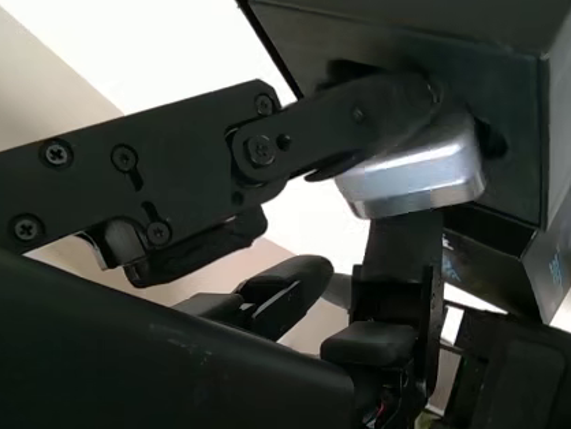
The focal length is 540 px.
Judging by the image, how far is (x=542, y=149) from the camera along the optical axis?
0.438 feet

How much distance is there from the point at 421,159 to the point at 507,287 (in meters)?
0.147

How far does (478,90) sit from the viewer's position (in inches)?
4.93

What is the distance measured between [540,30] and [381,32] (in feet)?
0.118

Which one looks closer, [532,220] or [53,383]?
[53,383]

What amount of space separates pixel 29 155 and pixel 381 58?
0.093 metres

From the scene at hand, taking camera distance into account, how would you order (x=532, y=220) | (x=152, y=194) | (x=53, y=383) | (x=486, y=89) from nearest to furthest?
(x=53, y=383) → (x=152, y=194) → (x=486, y=89) → (x=532, y=220)

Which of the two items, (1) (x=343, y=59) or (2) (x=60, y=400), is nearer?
(2) (x=60, y=400)

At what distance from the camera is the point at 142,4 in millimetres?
324

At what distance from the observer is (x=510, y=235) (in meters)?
0.210

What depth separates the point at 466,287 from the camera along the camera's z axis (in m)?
0.289

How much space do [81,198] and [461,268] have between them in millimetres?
223

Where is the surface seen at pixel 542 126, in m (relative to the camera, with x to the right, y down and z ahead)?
(0.061, -0.021, 0.124)

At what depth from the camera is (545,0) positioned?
0.359 ft

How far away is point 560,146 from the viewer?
14.3 cm

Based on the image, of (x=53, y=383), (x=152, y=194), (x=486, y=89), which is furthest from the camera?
(x=486, y=89)

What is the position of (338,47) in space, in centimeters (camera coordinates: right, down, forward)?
(1.4, -4.5, 14.5)

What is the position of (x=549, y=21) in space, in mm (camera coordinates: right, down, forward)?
(53, -39, 107)

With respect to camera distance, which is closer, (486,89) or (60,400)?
(60,400)

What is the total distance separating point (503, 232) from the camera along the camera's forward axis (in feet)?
0.696

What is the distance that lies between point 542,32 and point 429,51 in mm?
25

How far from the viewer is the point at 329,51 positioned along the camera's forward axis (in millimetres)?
149
